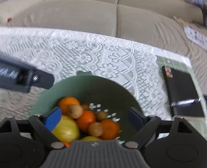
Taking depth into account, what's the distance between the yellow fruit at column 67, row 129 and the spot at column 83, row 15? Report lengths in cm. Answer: Roughly 67.5 centimeters in a straight line.
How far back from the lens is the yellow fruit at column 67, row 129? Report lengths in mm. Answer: Its depth is about 199 millimeters.
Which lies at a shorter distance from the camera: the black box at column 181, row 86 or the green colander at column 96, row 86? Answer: The green colander is nearer the lens.
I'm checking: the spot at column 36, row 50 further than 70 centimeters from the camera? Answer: No.
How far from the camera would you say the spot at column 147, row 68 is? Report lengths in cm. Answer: That's 42.7 centimeters.
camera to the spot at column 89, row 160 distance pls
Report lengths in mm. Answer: It's roughly 47 millimeters from the lens.
